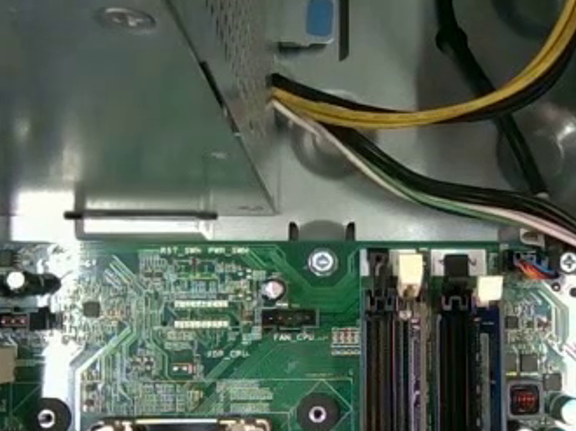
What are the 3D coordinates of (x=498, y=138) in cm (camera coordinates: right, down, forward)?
(6.6, -2.4, 21.2)

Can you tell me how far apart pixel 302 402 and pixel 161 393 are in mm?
40

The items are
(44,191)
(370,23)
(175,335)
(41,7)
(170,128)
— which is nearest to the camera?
(41,7)

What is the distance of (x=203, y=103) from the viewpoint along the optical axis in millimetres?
105

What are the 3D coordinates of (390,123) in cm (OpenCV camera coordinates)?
(2.6, -2.3, 17.6)

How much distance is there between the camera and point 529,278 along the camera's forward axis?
194mm

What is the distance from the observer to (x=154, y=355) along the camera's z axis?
0.199 metres

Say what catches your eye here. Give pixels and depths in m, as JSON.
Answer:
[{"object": "ram", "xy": [449, 396], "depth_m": 0.182}]

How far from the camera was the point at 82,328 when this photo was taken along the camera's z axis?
20.1 centimetres

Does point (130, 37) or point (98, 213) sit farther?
point (98, 213)

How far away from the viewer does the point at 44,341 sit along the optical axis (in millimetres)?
201

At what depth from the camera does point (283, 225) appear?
0.692 ft

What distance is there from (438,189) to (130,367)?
0.331 feet

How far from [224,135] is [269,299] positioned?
85 millimetres

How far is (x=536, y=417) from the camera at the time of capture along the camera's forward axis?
18.3cm

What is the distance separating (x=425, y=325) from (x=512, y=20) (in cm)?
10.3

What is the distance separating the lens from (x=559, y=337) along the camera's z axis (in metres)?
0.192
